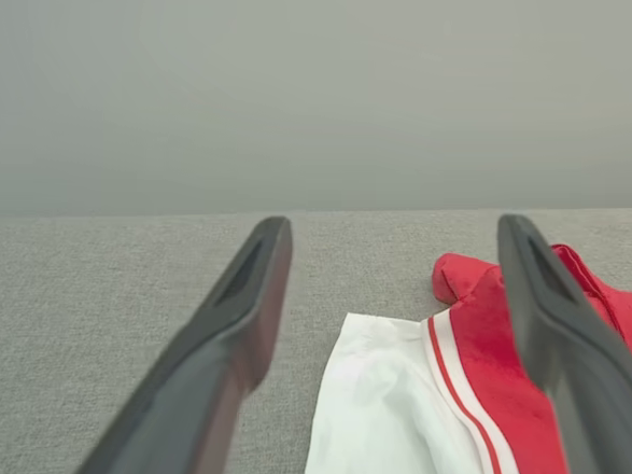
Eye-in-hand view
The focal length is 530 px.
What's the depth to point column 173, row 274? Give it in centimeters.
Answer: 36.9 centimeters
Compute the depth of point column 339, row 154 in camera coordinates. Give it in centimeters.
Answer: 66.6 centimeters
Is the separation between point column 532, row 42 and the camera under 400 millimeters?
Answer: no
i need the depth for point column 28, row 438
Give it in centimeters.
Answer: 25.9 centimeters
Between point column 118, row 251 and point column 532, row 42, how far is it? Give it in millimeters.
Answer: 499 millimeters
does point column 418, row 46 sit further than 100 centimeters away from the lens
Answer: no
